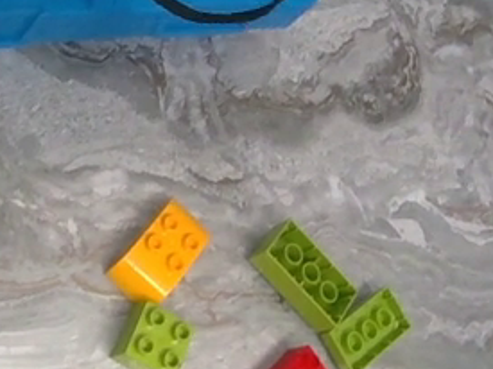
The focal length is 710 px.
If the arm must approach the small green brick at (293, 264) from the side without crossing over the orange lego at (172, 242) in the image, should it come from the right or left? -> right
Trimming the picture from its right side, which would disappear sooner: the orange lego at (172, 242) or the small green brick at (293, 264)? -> the small green brick
